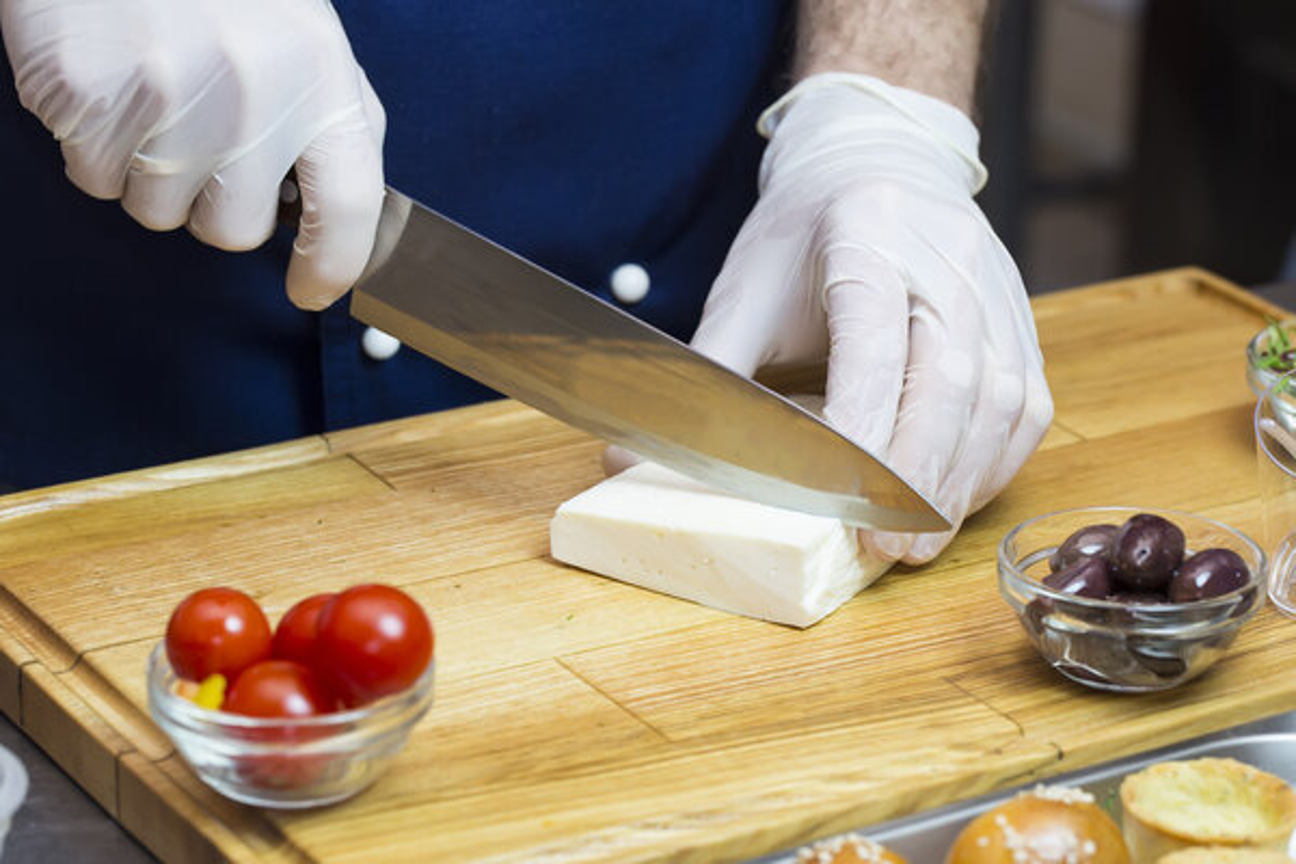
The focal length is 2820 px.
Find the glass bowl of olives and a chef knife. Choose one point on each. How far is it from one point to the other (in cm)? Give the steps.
Glass bowl of olives: pixel (1130, 592), depth ≈ 85.9 cm
Chef knife: pixel (614, 374), depth ≈ 93.3 cm
Difference across the image ≈ 17.2 cm
Depth difference = 93.3 − 85.9 = 7.4 cm
Distance = √(difference across the image² + depth difference²) = √(17.2² + 7.4²) = 18.7 cm
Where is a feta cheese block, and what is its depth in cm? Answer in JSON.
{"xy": [713, 545], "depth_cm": 91.4}
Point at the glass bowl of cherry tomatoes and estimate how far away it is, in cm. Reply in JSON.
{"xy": [292, 692], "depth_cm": 78.0}
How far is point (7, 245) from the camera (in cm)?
106.0
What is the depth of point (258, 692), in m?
0.781
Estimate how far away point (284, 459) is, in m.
1.023
